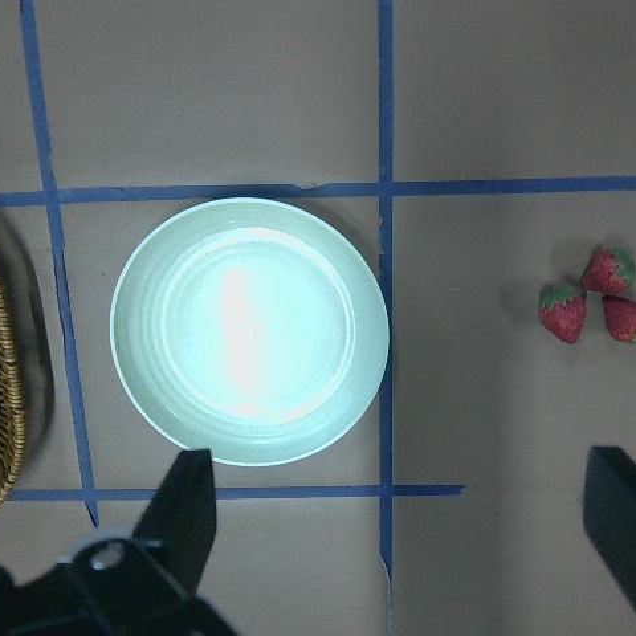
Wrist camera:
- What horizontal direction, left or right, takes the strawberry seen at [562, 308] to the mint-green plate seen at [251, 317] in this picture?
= left
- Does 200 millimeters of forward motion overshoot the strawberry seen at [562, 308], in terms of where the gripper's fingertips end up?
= no
